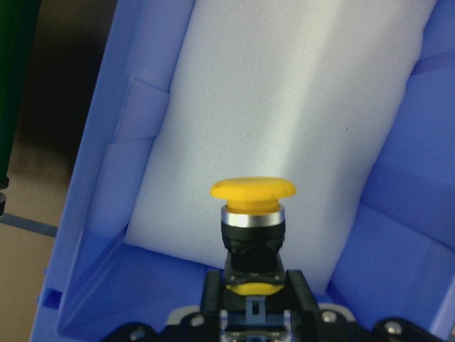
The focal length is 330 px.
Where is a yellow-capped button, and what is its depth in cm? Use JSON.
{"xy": [249, 195], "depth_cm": 14.2}
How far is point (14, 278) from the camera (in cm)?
30.2
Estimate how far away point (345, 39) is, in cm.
25.0
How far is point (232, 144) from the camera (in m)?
0.261
